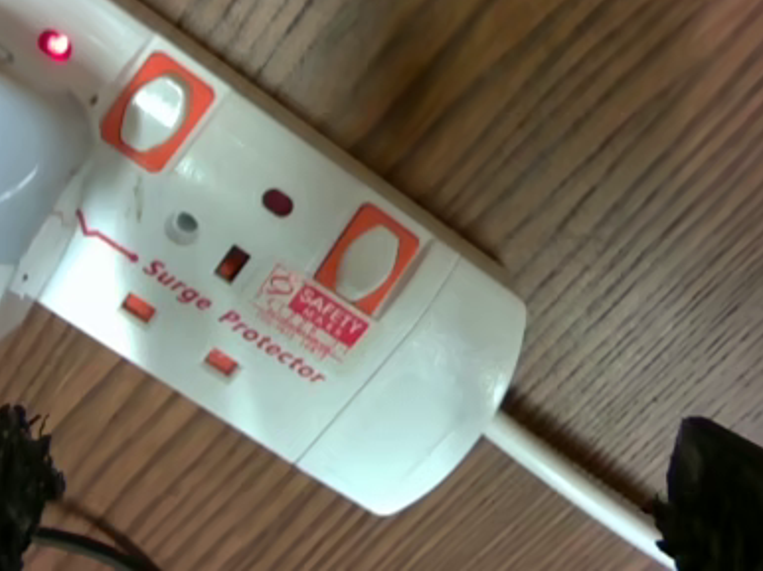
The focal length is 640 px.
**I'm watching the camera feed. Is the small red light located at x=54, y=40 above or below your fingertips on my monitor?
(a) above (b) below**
(a) above

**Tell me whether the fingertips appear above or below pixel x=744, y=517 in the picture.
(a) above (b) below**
(a) above

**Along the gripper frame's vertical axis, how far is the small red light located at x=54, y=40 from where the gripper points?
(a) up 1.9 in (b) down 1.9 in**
(a) up 1.9 in

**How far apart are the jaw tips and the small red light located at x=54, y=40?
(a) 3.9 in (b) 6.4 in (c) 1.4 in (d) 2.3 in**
(a) 3.9 in

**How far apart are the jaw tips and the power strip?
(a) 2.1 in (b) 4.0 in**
(a) 2.1 in

